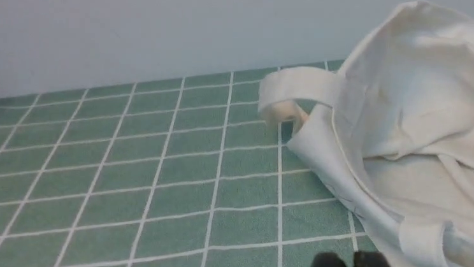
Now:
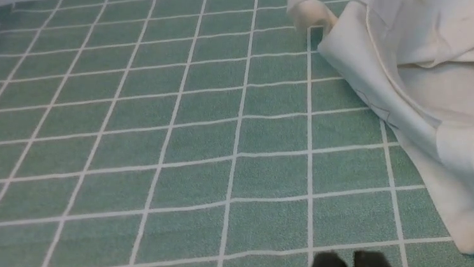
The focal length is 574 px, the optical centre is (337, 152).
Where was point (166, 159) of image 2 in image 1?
[137, 254]
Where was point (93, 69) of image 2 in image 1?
[68, 164]
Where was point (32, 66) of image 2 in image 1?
[7, 162]
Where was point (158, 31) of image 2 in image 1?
[133, 126]
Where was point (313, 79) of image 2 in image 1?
[283, 171]
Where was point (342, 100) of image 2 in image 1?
[311, 191]
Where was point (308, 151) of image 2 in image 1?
[278, 243]
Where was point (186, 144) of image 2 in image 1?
[158, 238]
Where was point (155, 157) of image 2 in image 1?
[126, 252]
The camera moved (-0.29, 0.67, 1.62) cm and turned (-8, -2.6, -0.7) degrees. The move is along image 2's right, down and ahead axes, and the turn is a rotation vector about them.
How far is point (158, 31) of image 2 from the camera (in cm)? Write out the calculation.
Same point in image 1: (133, 126)
Lens distortion: small
Without the rotation = (133, 126) rotated by (8, 2.6, 0.7) degrees = (160, 43)
Parallax in y = 43 - 31 = 12 px
Pixels from centre = 43 - 152 = -109 px
Depth = (focal length * move down - pixels from centre * move ahead) / parallax = (574 * 0.67 - (-109) * 1.62) / 12 = (384.58 - (-176.58)) / 12 = 561.16 / 12 = 46.8 cm
